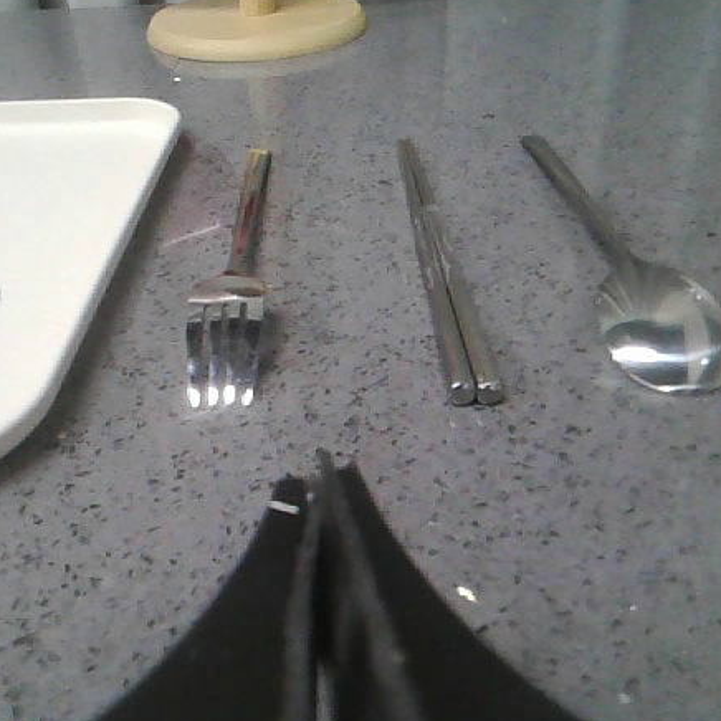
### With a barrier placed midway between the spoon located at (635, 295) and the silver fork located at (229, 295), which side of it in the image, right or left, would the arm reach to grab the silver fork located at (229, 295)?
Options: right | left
left

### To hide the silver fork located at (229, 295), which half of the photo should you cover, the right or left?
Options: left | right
left

